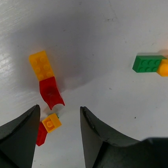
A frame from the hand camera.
How far away does the green brick at pixel column 148, row 63 sit from the point where this was shot? Reply in plain English.

Somewhere near 6.3 inches.

Give me the width of the tiny orange brick at pixel column 51, row 122, please. Reply in plain English.

Roughly 0.8 inches.

Estimate how far from the lens the tiny orange brick at pixel column 51, row 122 is. Reply in plain English.

Estimated at 6.9 inches.

Could you tell me how far apart the green brick at pixel column 148, row 63 and the tiny orange brick at pixel column 51, row 122 really are? Reply in plain English.

~4.8 inches

